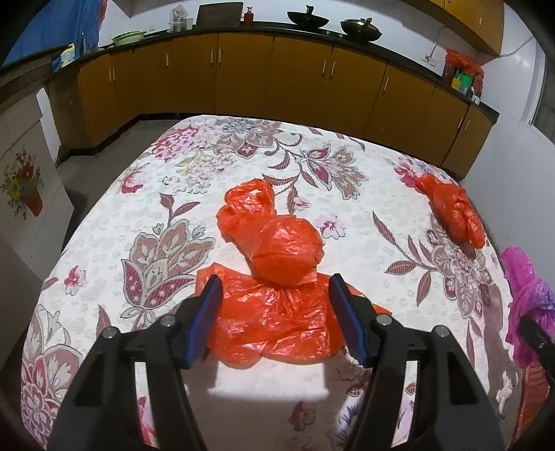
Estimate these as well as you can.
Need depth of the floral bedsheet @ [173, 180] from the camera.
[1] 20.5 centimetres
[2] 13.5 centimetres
1
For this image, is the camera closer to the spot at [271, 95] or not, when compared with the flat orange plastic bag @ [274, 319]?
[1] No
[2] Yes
1
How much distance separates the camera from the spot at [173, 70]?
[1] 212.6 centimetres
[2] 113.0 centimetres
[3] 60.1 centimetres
2
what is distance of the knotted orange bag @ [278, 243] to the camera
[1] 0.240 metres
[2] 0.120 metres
2
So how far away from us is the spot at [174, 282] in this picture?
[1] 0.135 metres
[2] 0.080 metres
1
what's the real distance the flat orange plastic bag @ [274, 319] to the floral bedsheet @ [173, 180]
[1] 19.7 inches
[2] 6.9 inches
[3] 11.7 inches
2
